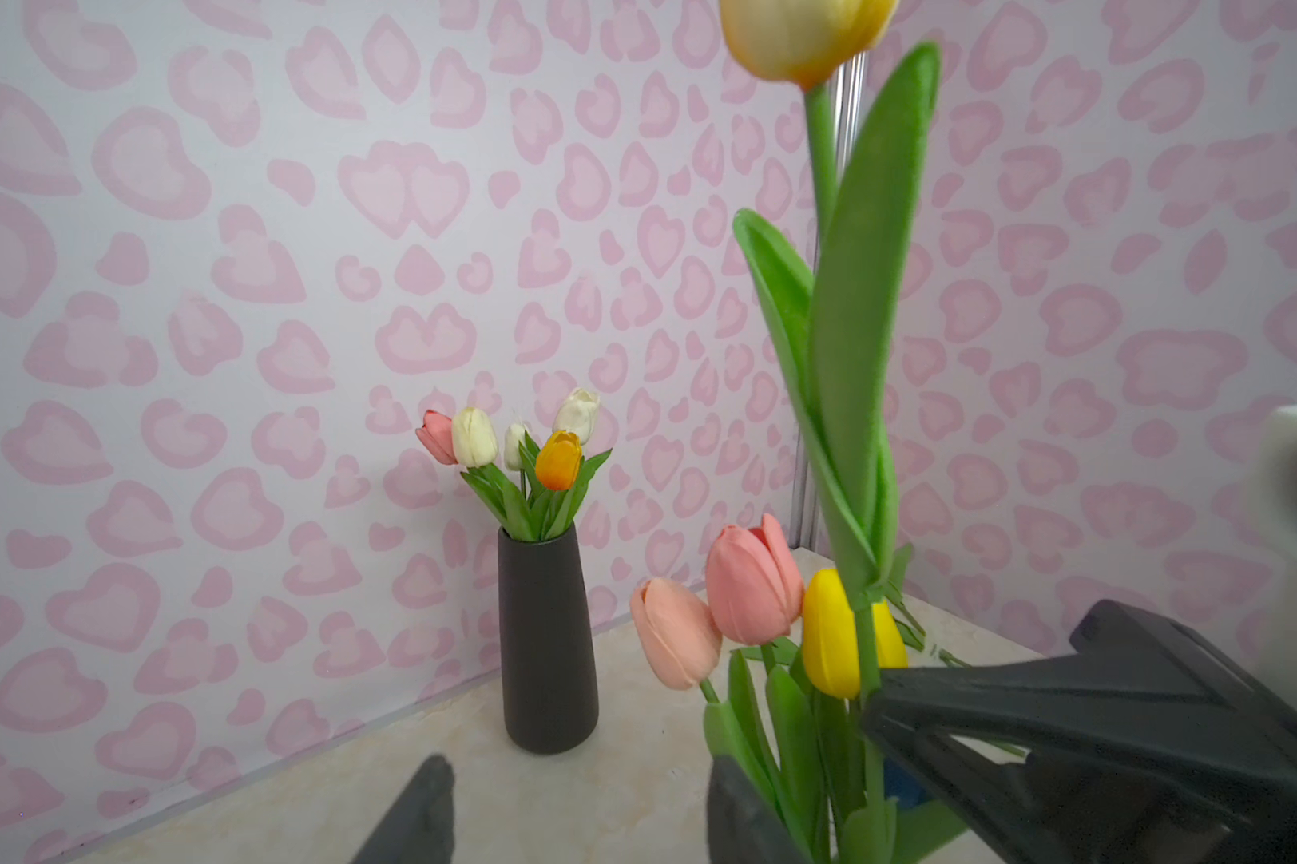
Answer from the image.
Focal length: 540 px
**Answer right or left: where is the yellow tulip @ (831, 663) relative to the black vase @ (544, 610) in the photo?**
right

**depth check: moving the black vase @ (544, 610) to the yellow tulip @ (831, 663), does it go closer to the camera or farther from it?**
closer

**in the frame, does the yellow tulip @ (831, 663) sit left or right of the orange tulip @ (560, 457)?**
right

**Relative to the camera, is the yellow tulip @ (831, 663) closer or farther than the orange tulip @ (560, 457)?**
closer

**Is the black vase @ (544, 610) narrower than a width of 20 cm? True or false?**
true

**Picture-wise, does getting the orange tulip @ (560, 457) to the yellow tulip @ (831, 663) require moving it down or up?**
down

